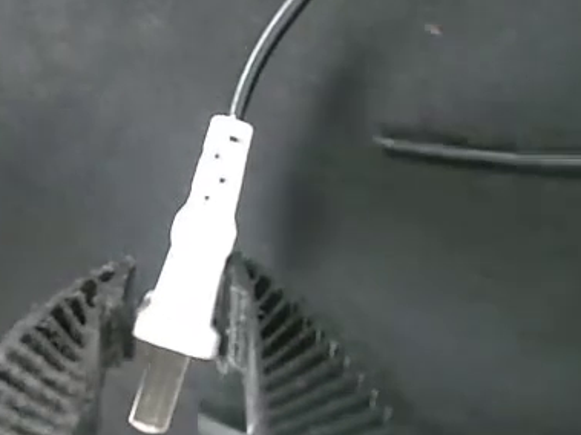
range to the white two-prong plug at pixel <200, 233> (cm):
12
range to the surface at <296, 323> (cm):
11
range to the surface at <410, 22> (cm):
14
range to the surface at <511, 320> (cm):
16
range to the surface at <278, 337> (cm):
11
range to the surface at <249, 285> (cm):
12
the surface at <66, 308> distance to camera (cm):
11
